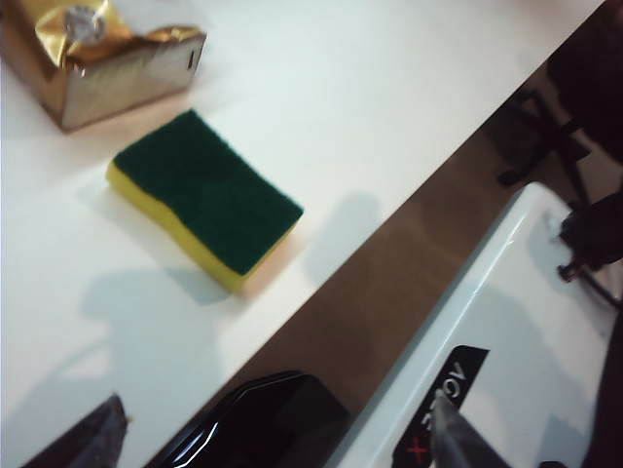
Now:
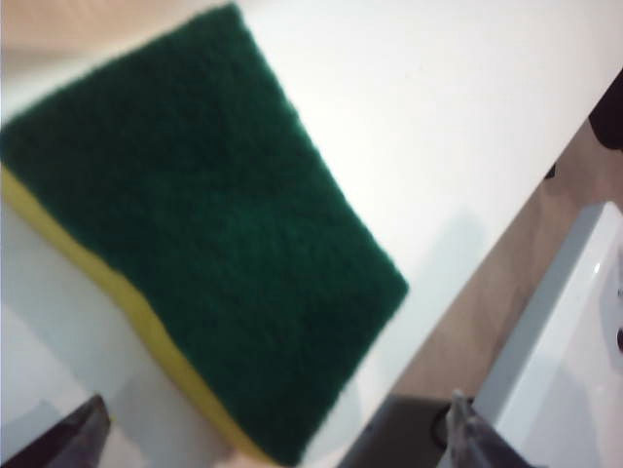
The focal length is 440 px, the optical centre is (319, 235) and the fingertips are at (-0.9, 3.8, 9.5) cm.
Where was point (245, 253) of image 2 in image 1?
[213, 198]
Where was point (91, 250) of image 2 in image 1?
[148, 190]
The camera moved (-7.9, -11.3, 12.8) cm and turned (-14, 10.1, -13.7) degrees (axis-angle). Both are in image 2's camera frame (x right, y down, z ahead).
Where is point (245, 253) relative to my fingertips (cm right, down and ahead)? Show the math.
Match in image 1: (213, 198)
Lens distortion: small
Corrected for the turn = (213, 198) rotated by (14, -10.1, 13.7) degrees = (145, 42)
Shift in y = 42 − 253 = -211 px
Pixels from centre = 42 − 235 = -193 px
Depth = (focal length × move down − pixels from centre × move ahead) ÷ shift = (440 × (-11.3) − (-193) × 12.8) ÷ (-211) = (-4972 − (-2470.4)) ÷ (-211) = -2501.6 ÷ (-211) = 11.9 cm
Right of the camera = (x − centre x) × depth ÷ focal length = (245 − 319) × 11.9 ÷ 440 = -2.0 cm
Down from the camera = (y − centre y) × depth ÷ focal length = (253 − 235) × 11.9 ÷ 440 = 0.5 cm
From the fingertips = (right, down, depth) − fingertips = (-2.0, 0.5, 11.9) − (-0.9, 3.8, 9.5) = (-1.1, -3.3, 2.4) cm
Is that point where the fingertips would close? no
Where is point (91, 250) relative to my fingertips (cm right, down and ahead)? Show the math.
Match in image 1: (148, 190)
Lens distortion: small
Corrected for the turn = (148, 190) rotated by (14, -10.1, 13.7) degrees = (67, 10)
Shift in y = 10 − 250 = -240 px
Pixels from centre = 10 − 235 = -225 px
Depth = (focal length × move down − pixels from centre × move ahead) ÷ shift = (440 × (-11.3) − (-225) × 12.8) ÷ (-240) = (-4972 − (-2880)) ÷ (-240) = -2092 ÷ (-240) = 8.7 cm
Right of the camera = (x − centre x) × depth ÷ focal length = (91 − 319) × 8.7 ÷ 440 = -4.5 cm
Down from the camera = (y − centre y) × depth ÷ focal length = (250 − 235) × 8.7 ÷ 440 = 0.3 cm
From the fingertips = (right, down, depth) − fingertips = (-4.5, 0.3, 8.7) − (-0.9, 3.8, 9.5) = (-3.6, -3.5, -0.8) cm
Is that point where the fingertips would close? no
